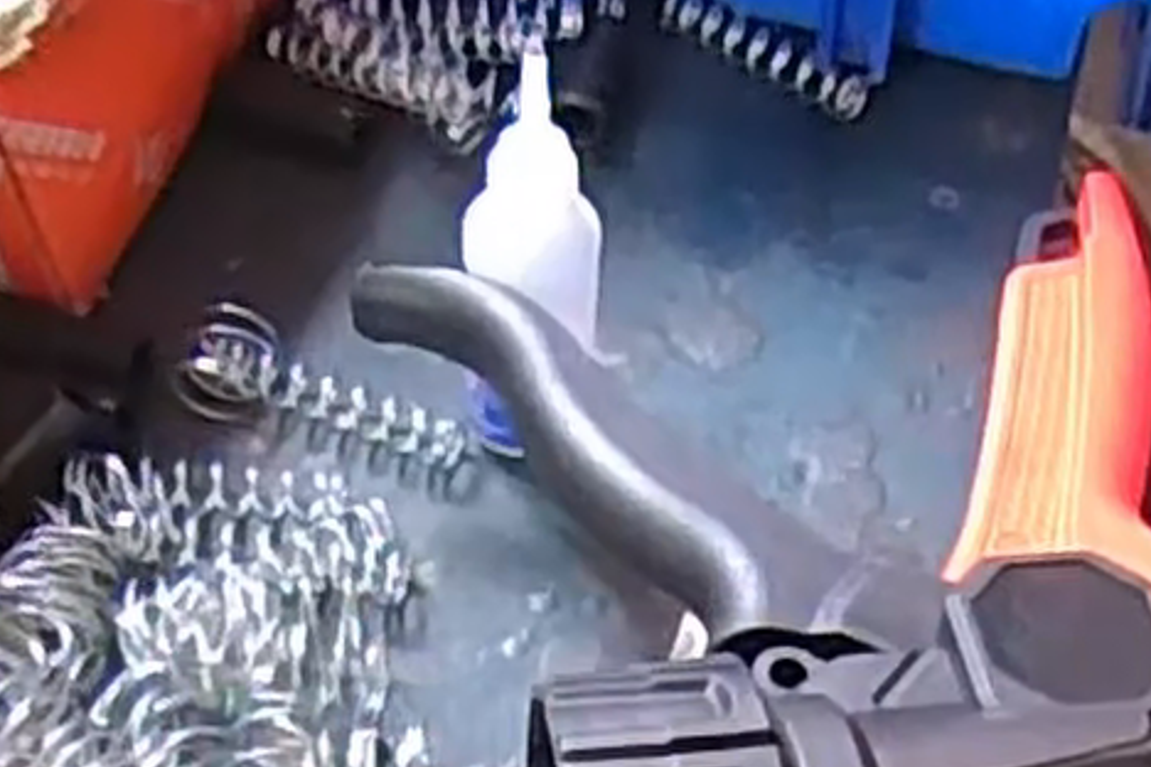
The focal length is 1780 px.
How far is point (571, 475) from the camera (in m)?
0.298
